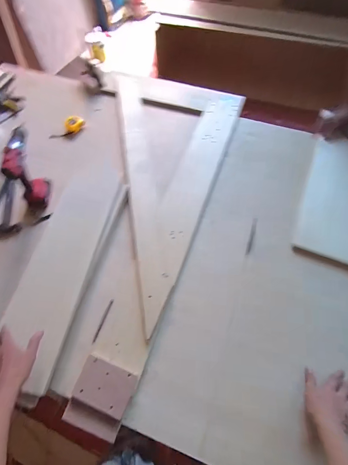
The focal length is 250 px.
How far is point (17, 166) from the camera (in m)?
0.82
